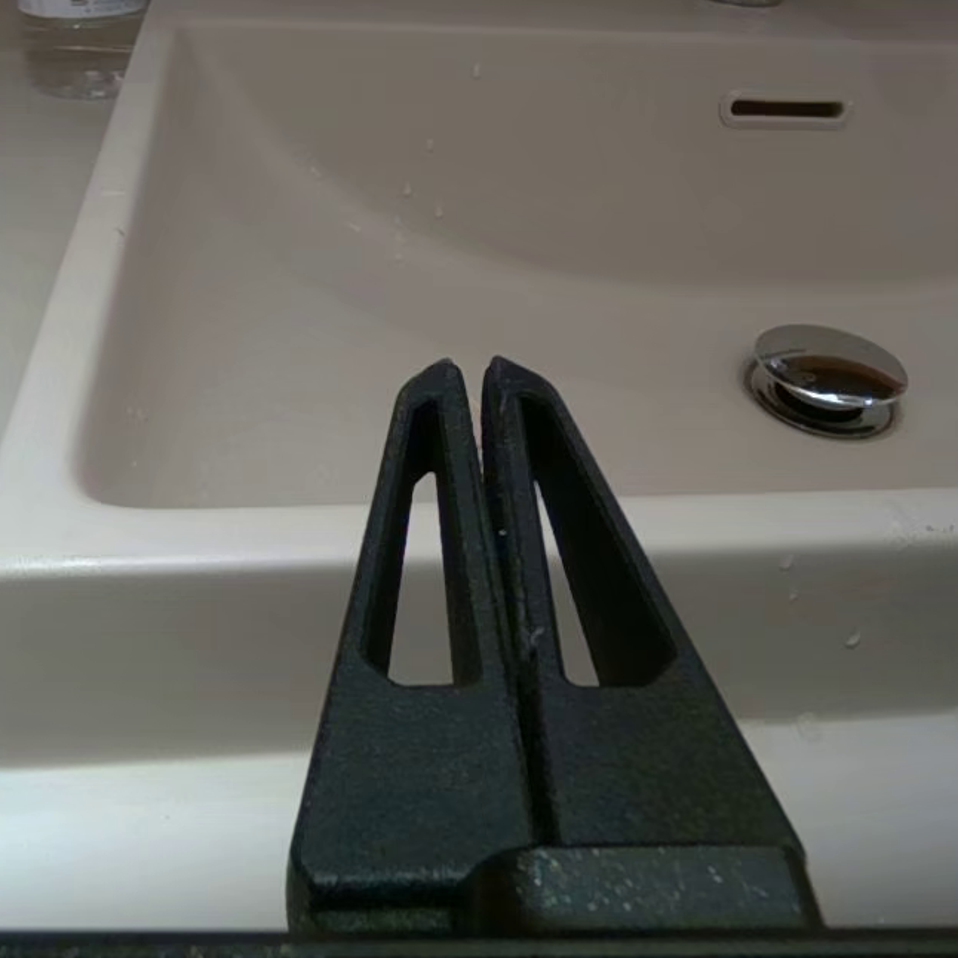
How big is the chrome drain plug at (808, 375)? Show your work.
True size ≈ 6.5 cm
Endpoints: (753, 357), (897, 405)
Apparent size = √((897 − 753)² + (405 − 357)²) = 152 px
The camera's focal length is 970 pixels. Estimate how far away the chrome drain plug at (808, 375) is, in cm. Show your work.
Depth = focal length × true size / apparent size = 970 × 6.5 / 152 = 41.5 cm
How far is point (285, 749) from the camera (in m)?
0.21
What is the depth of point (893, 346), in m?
0.49
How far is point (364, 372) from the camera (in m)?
0.39
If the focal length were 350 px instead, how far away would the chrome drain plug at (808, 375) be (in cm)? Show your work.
Depth = focal length × true size / apparent size = 350 × 6.5 / 152 = 15.0 cm
